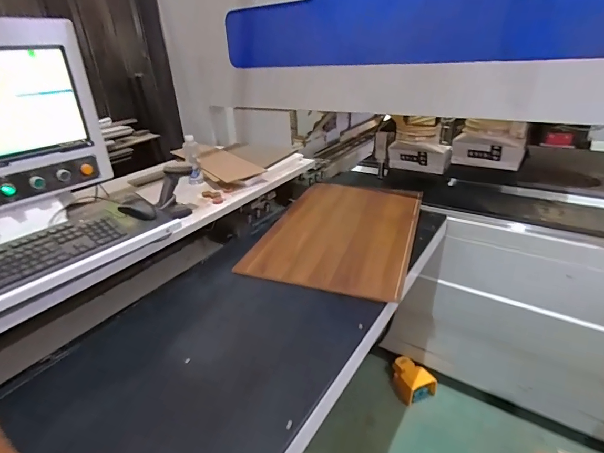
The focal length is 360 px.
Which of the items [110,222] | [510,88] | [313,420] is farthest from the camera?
[510,88]

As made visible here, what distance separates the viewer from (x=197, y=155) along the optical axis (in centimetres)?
139.2

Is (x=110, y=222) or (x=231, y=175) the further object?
(x=231, y=175)

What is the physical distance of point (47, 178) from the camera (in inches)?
35.97

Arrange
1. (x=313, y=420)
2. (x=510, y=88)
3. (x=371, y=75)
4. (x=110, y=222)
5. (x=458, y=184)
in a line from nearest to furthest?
(x=313, y=420) < (x=110, y=222) < (x=510, y=88) < (x=371, y=75) < (x=458, y=184)

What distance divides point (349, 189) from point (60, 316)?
1.21m

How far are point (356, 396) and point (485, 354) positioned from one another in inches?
24.44

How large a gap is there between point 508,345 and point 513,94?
1.05 metres

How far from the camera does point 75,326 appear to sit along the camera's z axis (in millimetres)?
1196

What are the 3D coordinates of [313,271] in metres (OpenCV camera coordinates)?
(0.032, 0.134, 1.076)

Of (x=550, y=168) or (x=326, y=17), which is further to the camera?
(x=550, y=168)

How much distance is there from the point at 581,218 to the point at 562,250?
13.1 cm

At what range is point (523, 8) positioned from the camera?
1156 mm

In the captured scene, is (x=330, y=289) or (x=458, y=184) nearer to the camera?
(x=330, y=289)

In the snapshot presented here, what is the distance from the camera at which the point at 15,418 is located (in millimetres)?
700

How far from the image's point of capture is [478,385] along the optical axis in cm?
172.1

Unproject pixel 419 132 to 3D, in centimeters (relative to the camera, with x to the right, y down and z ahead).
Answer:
(47.0, -37.8, 146.5)

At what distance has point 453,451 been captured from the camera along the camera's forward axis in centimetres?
160.4

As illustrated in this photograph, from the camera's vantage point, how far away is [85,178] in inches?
38.78

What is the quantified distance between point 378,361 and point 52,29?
1838 mm

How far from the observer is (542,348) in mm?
1544

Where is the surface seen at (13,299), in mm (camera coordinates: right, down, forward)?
(-610, 154, 740)

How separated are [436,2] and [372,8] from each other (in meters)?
0.21
